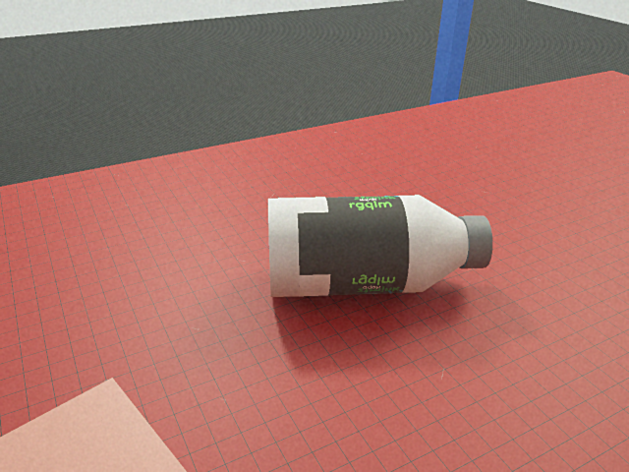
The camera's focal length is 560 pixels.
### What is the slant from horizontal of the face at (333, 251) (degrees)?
61

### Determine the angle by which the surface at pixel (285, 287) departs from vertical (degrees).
18

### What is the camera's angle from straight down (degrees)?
57

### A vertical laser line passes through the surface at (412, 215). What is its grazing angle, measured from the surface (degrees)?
67

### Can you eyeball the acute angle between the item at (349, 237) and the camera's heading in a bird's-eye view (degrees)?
85

